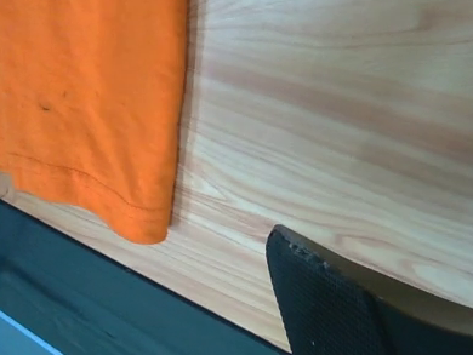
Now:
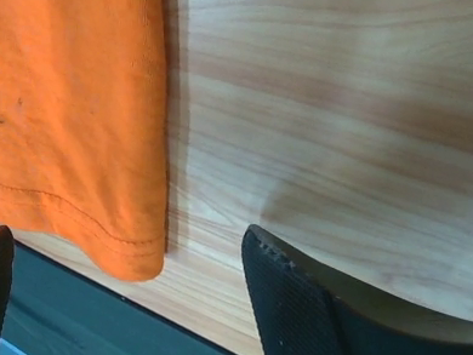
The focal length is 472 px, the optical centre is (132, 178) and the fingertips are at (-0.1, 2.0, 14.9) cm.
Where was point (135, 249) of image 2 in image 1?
[147, 215]
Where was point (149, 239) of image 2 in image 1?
[159, 207]
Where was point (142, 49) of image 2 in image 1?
[169, 55]
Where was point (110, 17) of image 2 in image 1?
[147, 31]
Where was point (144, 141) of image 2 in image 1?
[164, 126]
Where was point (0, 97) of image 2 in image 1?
[49, 90]
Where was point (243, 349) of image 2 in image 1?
[233, 314]
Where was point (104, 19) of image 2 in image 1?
[142, 33]
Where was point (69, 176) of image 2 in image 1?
[98, 156]
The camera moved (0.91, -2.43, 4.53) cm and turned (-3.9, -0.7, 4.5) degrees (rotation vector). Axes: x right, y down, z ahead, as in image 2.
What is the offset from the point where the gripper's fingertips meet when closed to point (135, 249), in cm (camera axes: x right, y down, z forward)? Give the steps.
Same point in image 1: (147, 215)
Lens distortion: small
With the camera's turn undone = (147, 215) rotated by (3.9, 0.7, -4.5) degrees = (154, 181)
Disparity in y = 181 - 249 = -68 px
Pixels from centre = 181 - 178 = 3 px
Depth = (focal length · move down - pixels from centre · move ahead) / disparity = (472 · (-2.43) - 3 · 4.53) / (-68) = (-1146.96 - 13.59) / (-68) = -1160.55 / (-68) = 17.1 cm
Right of the camera = (x - centre x) · depth / focal length = (135 - 132) · 17.1 / 472 = 0.1 cm
Down from the camera = (y - centre y) · depth / focal length = (249 - 178) · 17.1 / 472 = 2.6 cm
From the fingertips = (right, down, depth) - fingertips = (0.1, 2.6, 17.1) - (-0.1, 2.0, 14.9) = (0.2, 0.6, 2.2) cm
Would closing now pinch that exact spot? no
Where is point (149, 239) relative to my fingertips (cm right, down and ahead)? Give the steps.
Same point in image 1: (159, 207)
Lens distortion: small
With the camera's turn undone = (159, 207) rotated by (3.9, 0.7, -4.5) degrees = (166, 172)
Disparity in y = 172 - 239 = -67 px
Pixels from centre = 172 - 178 = -6 px
Depth = (focal length · move down - pixels from centre · move ahead) / disparity = (472 · (-2.43) - (-6) · 4.53) / (-67) = (-1146.96 - (-27.18)) / (-67) = -1119.78 / (-67) = 16.7 cm
Right of the camera = (x - centre x) · depth / focal length = (149 - 132) · 16.7 / 472 = 0.6 cm
Down from the camera = (y - centre y) · depth / focal length = (239 - 178) · 16.7 / 472 = 2.2 cm
From the fingertips = (right, down, depth) - fingertips = (0.6, 2.2, 16.7) - (-0.1, 2.0, 14.9) = (0.7, 0.2, 1.8) cm
Would closing now pinch that exact spot? maybe
